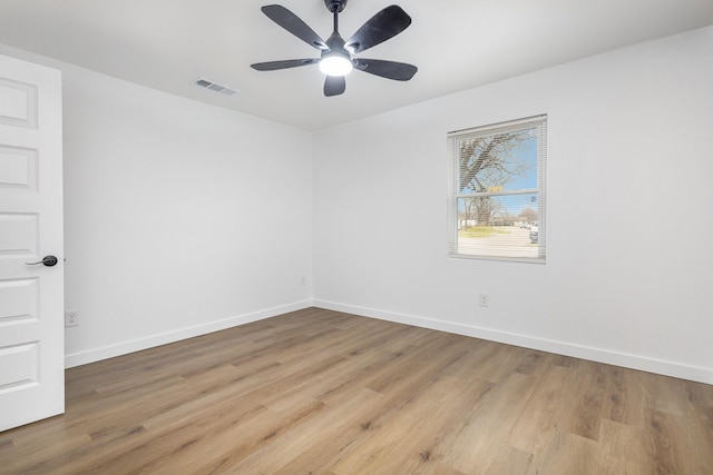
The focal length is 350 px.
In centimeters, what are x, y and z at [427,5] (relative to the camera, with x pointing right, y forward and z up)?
(44, 216, 145)

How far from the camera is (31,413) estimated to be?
2.04 meters

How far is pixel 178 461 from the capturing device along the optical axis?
1.71 meters

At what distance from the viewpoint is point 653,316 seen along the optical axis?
2670mm

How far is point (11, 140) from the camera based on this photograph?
2004mm

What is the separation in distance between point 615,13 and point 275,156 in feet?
11.8

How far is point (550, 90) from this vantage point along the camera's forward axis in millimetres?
3064

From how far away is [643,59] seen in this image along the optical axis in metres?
2.67

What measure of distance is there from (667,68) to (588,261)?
1.56 m

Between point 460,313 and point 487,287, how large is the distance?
41 centimetres

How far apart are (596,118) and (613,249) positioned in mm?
1092

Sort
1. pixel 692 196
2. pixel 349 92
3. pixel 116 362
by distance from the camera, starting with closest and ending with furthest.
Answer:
pixel 692 196 → pixel 116 362 → pixel 349 92

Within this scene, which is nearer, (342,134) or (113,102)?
(113,102)

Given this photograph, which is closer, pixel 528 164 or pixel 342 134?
pixel 528 164

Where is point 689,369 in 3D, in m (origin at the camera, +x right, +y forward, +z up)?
(2.44, 2.54, -0.97)

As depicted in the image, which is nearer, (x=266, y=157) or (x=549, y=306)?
(x=549, y=306)

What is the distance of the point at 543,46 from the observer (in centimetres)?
266

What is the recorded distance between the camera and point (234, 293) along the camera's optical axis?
13.3 feet

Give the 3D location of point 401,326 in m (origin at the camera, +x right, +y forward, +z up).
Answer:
(0.52, 4.00, -1.03)

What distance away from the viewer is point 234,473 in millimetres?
1623

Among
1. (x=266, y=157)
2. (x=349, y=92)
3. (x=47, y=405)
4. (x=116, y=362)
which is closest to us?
(x=47, y=405)

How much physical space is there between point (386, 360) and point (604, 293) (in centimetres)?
190

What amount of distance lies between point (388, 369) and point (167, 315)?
90.4 inches
